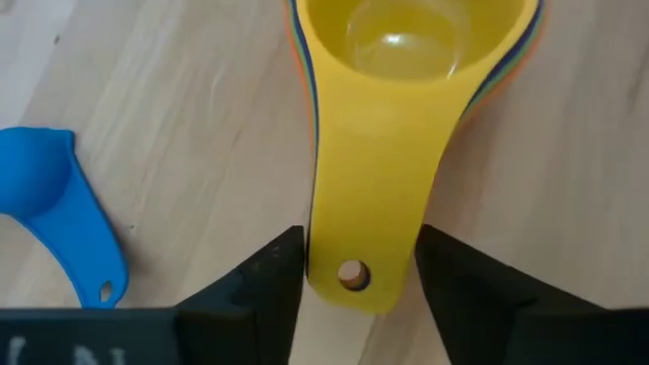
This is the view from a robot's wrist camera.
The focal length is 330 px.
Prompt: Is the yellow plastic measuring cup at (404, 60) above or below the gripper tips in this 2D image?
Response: In the 2D image, the yellow plastic measuring cup at (404, 60) is above the gripper tips.

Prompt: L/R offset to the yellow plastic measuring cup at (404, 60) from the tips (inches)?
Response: I'd say 0.7 inches to the right.

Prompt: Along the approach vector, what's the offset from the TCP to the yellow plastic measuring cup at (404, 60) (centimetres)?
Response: 2.8 centimetres from the fingertips.

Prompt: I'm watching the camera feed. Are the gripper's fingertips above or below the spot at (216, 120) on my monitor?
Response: The gripper's fingertips appear below the spot at (216, 120) in the 2D image.

